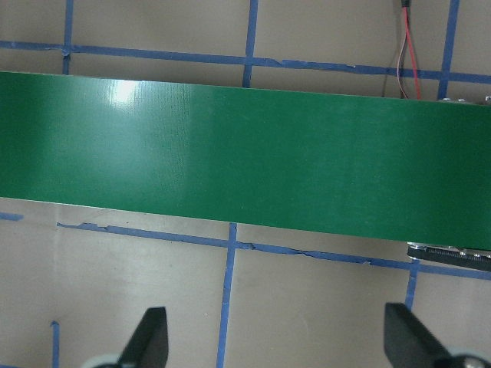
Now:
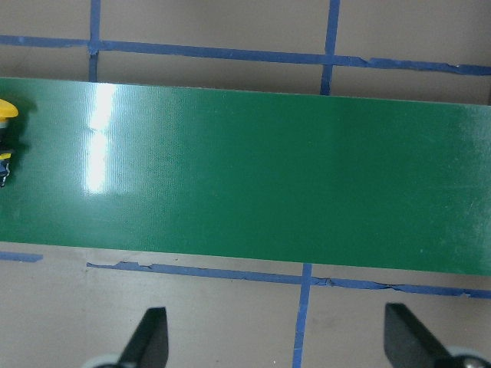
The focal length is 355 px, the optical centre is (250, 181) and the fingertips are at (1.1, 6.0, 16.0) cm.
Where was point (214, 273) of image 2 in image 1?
[156, 235]
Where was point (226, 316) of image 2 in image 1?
[166, 272]
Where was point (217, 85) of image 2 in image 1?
[160, 80]
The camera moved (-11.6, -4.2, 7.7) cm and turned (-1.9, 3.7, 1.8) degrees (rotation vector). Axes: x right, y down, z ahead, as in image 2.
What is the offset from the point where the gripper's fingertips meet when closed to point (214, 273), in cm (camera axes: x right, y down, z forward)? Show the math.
Match in image 1: (156, 235)
Lens distortion: small
Corrected for the turn = (156, 235) rotated by (1.9, -3.7, -1.8) degrees = (133, 227)
Disparity in x = 133 − 214 = -81 px
Pixels from centre = 133 − 250 = -117 px
Depth = (focal length × move right − pixels from centre × move ahead) ÷ disparity = (355 × (-11.6) − (-117) × 7.7) ÷ (-81) = (-4118 − (-900.9)) ÷ (-81) = -3217.1 ÷ (-81) = 39.7 cm
Right of the camera = (x − centre x) × depth ÷ focal length = (214 − 250) × 39.7 ÷ 355 = -4.0 cm
Down from the camera = (y − centre y) × depth ÷ focal length = (273 − 181) × 39.7 ÷ 355 = 10.3 cm
Offset = (right, down, depth) − fingertips = (-4.0, 10.3, 39.7) − (1.1, 6.0, 16.0) = (-5.1, 4.3, 23.7) cm
Would the fingertips close on that exact spot? no
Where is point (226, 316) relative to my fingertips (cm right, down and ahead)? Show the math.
Match in image 1: (166, 272)
Lens distortion: small
Corrected for the turn = (166, 272) rotated by (1.9, -3.7, -1.8) degrees = (145, 264)
Disparity in x = 145 − 226 = -81 px
Pixels from centre = 145 − 250 = -105 px
Depth = (focal length × move right − pixels from centre × move ahead) ÷ disparity = (355 × (-11.6) − (-105) × 7.7) ÷ (-81) = (-4118 − (-808.5)) ÷ (-81) = -3309.5 ÷ (-81) = 40.9 cm
Right of the camera = (x − centre x) × depth ÷ focal length = (226 − 250) × 40.9 ÷ 355 = -2.8 cm
Down from the camera = (y − centre y) × depth ÷ focal length = (316 − 181) × 40.9 ÷ 355 = 15.6 cm
Offset = (right, down, depth) − fingertips = (-2.8, 15.6, 40.9) − (1.1, 6.0, 16.0) = (-3.9, 9.6, 24.9) cm
Would the fingertips close on that exact spot? no
